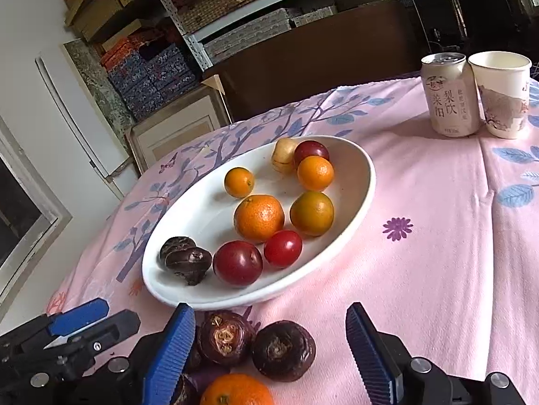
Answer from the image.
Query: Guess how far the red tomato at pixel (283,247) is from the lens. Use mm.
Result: approximately 222 millimetres
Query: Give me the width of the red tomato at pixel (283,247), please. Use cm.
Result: approximately 3.1 centimetres
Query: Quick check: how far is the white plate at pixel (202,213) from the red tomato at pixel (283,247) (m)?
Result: approximately 0.176 metres
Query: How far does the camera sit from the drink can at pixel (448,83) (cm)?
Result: approximately 22.8 centimetres
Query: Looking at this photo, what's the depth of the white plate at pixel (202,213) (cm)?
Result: approximately 36.5 centimetres
